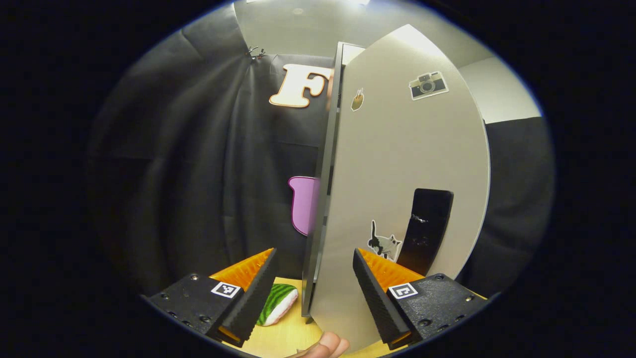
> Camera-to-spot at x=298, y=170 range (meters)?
Approx. 0.648 m
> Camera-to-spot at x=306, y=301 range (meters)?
Approx. 0.326 m
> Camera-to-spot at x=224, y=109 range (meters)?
Approx. 0.506 m
